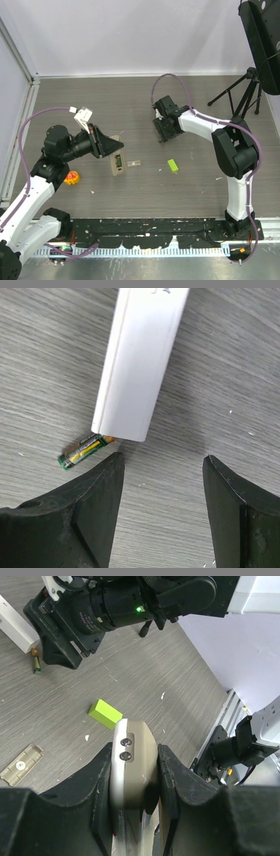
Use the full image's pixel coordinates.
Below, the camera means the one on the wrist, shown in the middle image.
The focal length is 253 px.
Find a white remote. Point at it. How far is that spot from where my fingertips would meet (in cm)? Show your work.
Where the fingertips would meet: at (162, 457), depth ~ 14.9 cm
White remote: at (143, 358), depth ~ 10.0 cm
Ahead = object depth - fingertip depth = 10.0 - 14.9 = -4.9 cm
Right of the fingertips ~ -0.6 cm
Down from the fingertips ~ -4.5 cm
Total distance = sqrt(ahead**2 + right**2 + down**2) = sqrt((-4.9)**2 + (-0.6)**2 + (-4.5)**2) = 6.7 cm
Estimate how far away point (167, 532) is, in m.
0.185
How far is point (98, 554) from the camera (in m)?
0.094
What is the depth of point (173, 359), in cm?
13.2
